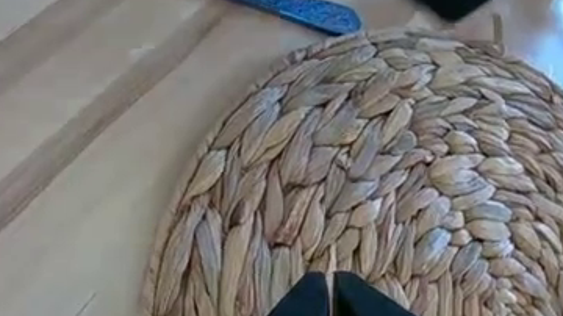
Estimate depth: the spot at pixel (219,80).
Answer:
It's about 256 millimeters away.
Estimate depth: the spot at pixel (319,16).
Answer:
It's about 292 millimeters away.
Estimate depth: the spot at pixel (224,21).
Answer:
It's about 270 millimeters away.
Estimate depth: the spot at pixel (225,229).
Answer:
It's about 210 millimeters away.
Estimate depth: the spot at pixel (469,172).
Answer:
It's about 270 millimeters away.
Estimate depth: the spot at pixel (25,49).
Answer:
It's about 221 millimeters away.
